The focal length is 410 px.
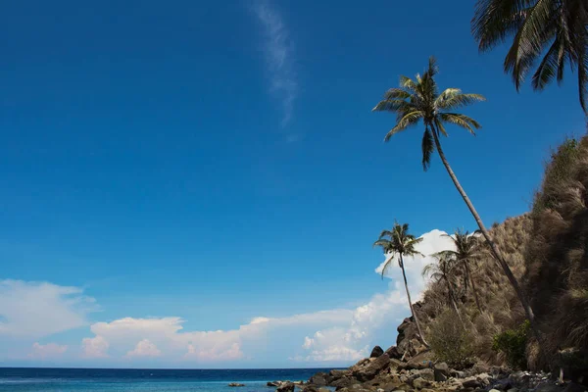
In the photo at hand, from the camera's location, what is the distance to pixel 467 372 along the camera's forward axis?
26.5 metres

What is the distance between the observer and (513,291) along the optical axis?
32125 millimetres

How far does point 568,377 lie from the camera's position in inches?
623

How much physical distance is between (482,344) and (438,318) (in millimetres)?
4147

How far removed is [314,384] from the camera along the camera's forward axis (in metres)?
45.2

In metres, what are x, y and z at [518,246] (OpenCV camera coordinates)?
(25.21, 5.66, 46.25)

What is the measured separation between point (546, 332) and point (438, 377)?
10.6 m

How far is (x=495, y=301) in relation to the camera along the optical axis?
36.0 metres

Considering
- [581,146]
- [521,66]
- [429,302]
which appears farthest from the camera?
[429,302]

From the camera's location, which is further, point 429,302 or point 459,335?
point 429,302

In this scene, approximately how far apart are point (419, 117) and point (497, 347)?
14.6m

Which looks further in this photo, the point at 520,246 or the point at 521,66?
the point at 520,246

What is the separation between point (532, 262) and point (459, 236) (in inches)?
609

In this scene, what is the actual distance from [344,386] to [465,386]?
1655 cm

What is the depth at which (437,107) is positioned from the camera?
79.6 feet

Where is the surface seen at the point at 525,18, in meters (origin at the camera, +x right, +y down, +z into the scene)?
(9.64, -7.40, 17.16)

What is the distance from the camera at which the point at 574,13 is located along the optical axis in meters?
15.7

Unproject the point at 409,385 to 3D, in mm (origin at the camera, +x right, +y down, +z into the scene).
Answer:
(7810, 12862, 27984)

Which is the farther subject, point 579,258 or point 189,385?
point 189,385

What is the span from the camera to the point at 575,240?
20688 millimetres

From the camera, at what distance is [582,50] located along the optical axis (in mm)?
16297

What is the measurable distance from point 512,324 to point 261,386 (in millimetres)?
46639

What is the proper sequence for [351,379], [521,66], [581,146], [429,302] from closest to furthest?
[521,66], [581,146], [351,379], [429,302]
